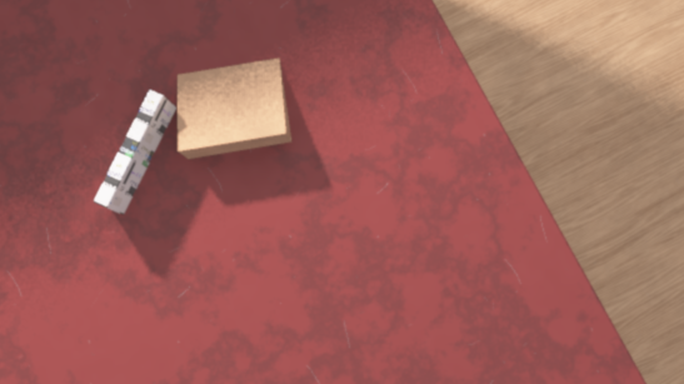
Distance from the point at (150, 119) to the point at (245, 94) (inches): 3.3
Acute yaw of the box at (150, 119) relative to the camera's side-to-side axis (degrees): 66
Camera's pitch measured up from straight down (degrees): 10
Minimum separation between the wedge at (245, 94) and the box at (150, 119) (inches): 0.2
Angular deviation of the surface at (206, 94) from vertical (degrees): 66
